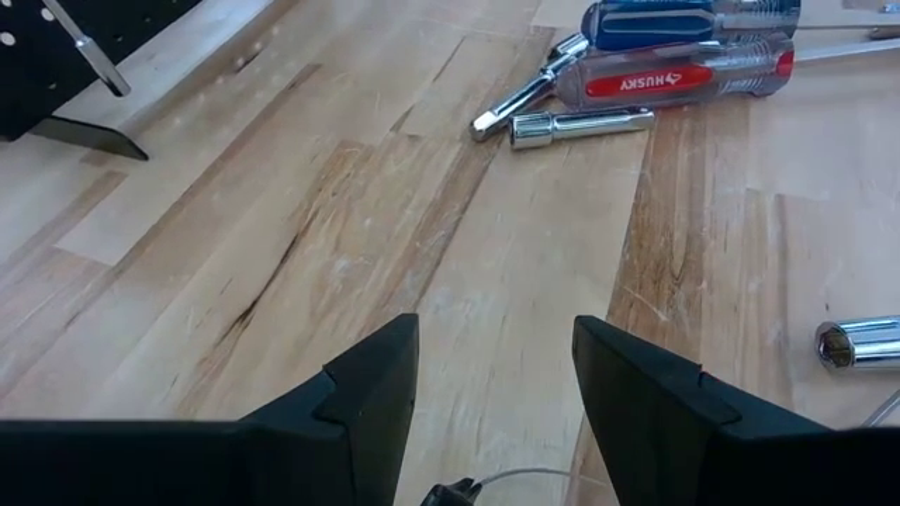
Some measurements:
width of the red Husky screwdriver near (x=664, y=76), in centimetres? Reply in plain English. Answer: My estimate is 2.9 cm.
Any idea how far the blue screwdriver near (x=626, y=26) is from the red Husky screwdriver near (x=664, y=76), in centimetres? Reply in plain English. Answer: Close to 4.2 cm.
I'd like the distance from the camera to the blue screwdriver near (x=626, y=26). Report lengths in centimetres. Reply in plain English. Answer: Close to 23.7 cm.
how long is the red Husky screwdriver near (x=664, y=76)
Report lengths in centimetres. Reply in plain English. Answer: It measures roughly 10.8 cm.
